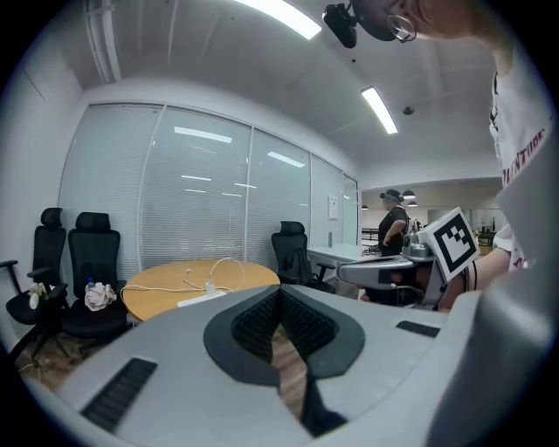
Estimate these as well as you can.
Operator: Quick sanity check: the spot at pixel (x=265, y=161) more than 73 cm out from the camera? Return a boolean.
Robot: True
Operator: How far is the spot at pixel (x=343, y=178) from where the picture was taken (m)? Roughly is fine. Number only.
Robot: 2.77
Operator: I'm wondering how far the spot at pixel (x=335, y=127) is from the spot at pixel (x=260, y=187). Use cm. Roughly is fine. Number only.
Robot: 248
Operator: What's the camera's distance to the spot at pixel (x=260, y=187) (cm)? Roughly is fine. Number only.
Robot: 157
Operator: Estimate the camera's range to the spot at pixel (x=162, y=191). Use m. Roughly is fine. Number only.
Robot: 0.98
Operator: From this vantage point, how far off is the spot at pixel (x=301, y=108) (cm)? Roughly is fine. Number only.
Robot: 201
